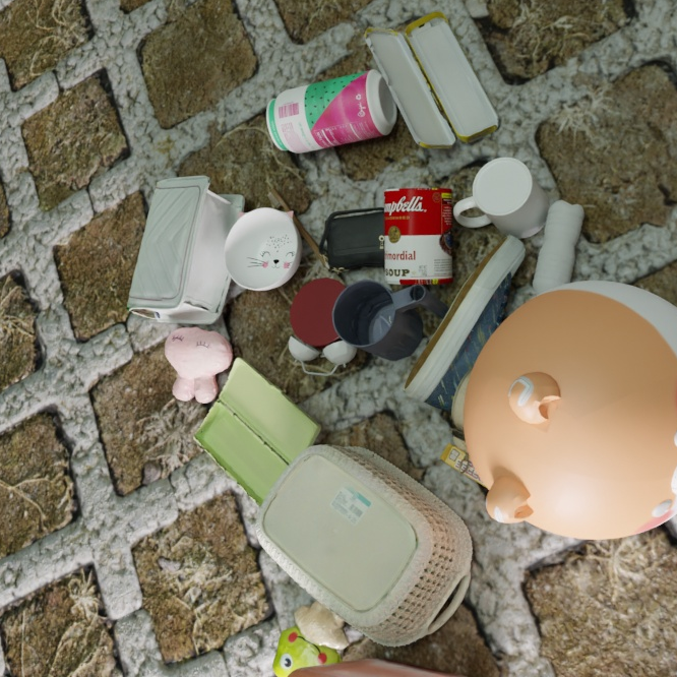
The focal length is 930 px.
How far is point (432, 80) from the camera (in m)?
1.225
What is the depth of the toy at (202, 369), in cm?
129.5
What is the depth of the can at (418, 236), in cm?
116.8
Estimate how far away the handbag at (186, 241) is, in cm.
132.2
